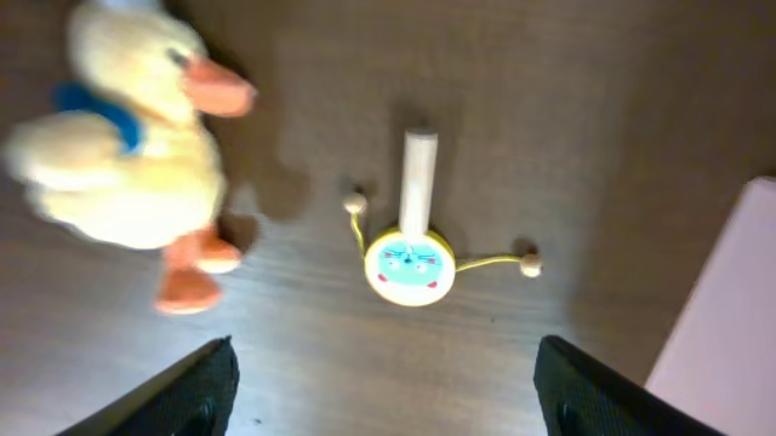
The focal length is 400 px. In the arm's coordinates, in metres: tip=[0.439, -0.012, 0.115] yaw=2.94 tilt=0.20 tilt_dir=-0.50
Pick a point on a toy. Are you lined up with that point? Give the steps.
Toy: at (410, 268)
Going straight down, the gripper lands at: (431, 200)
Error right in the image: about -0.010 m
Error up in the image: about -0.041 m
Image right, in the arm's axes = (cos(yaw), sin(yaw)) = (cos(2.94), sin(2.94)) = (-0.980, 0.200)
Image up, in the arm's axes = (-sin(yaw), cos(yaw)) = (-0.200, -0.980)
Move = error right * image right + error up * image up = -0.010 * (-0.980, 0.200) + (-0.041) * (-0.200, -0.980) = (0.018, 0.038) m
New position = tip + move = (0.439, -0.012) + (0.018, 0.038) = (0.457, 0.026) m
Length of the move = sqrt(0.018^2 + 0.038^2) = 0.042 m
Lined up (within 0.02 m)? 0.042 >= 0.02, so no
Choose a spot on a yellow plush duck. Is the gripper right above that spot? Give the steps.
Yellow plush duck: at (114, 162)
Going straight down, the gripper lands at: (431, 200)
Error right in the image: about -0.123 m
Error up in the image: about 0.027 m
Image right, in the arm's axes = (cos(yaw), sin(yaw)) = (cos(2.94), sin(2.94)) = (-0.980, 0.200)
Image up, in the arm's axes = (-sin(yaw), cos(yaw)) = (-0.200, -0.980)
Move = error right * image right + error up * image up = -0.123 * (-0.980, 0.200) + 0.027 * (-0.200, -0.980) = (0.115, -0.051) m
New position = tip + move = (0.439, -0.012) + (0.115, -0.051) = (0.554, -0.063) m
Length of the move = sqrt(0.115^2 + (-0.051)^2) = 0.126 m
Lined up (within 0.02 m)? 0.126 >= 0.02, so no
